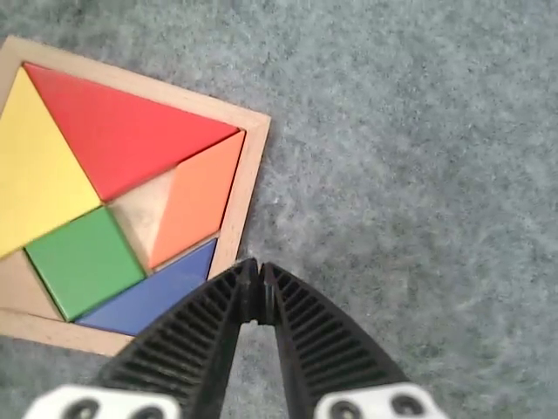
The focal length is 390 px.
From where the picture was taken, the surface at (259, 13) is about 20.4 centimetres away.
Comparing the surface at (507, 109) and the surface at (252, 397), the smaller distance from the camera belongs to the surface at (252, 397).
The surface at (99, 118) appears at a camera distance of 17.4 centimetres.
